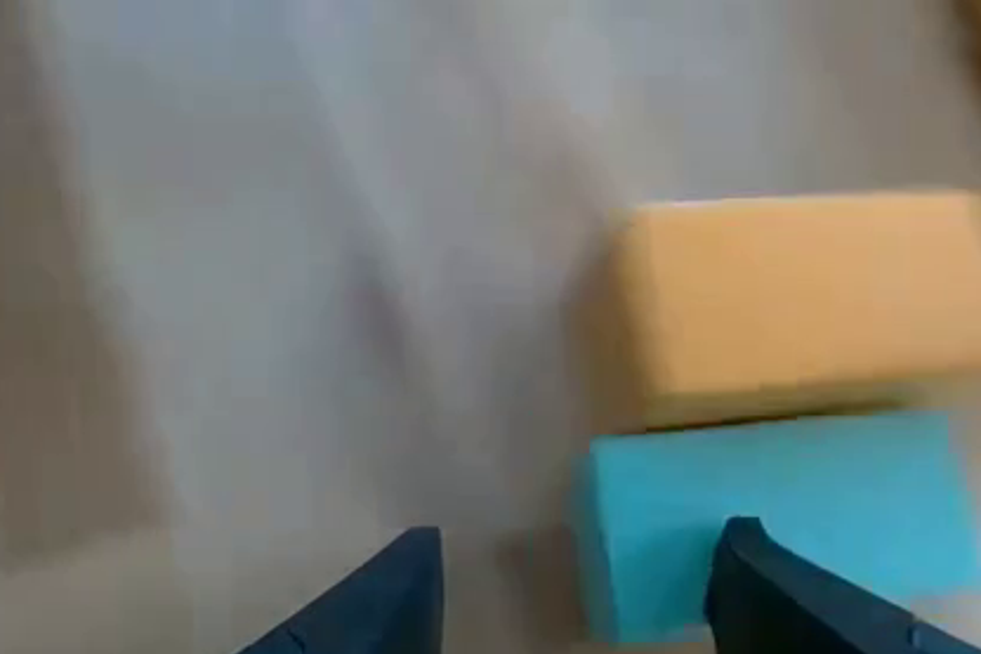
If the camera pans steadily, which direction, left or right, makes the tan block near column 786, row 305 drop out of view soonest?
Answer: left
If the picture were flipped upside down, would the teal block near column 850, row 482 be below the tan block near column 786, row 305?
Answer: no
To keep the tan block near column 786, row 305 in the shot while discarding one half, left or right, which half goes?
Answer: left
